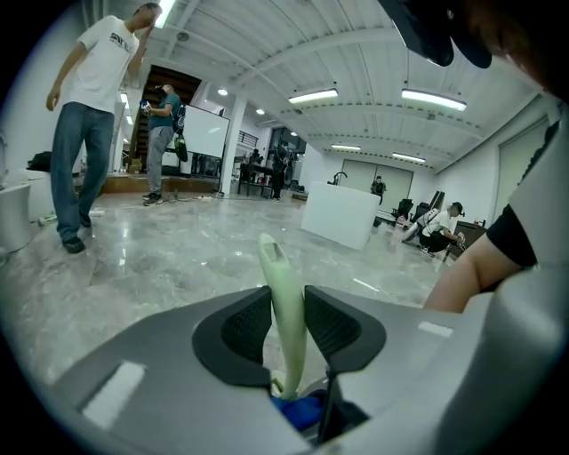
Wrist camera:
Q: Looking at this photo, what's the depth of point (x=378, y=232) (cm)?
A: 236.6 centimeters.
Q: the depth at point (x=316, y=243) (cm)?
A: 121.5 centimeters.
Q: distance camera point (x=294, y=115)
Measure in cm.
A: 359.2 centimeters.
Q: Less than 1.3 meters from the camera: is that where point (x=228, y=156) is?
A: No.
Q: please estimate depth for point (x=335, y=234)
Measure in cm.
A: 134.3 centimeters.
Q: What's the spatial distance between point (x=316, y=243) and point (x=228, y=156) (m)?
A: 2.905 meters.
